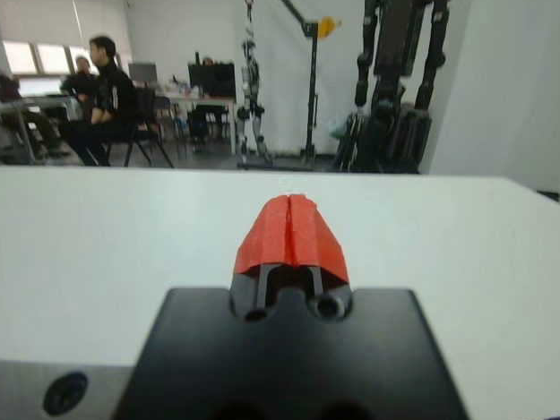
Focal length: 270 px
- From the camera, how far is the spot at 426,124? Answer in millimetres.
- Roughly 2233 millimetres
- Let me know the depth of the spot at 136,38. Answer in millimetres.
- Roughly 3776 millimetres
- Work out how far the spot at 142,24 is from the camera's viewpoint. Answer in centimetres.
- Roughly 368.0 centimetres
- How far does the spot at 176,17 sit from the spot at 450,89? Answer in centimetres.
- Roughly 336.6 centimetres
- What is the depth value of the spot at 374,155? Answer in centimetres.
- Roughly 220.4 centimetres
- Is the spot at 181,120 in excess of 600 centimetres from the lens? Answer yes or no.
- No
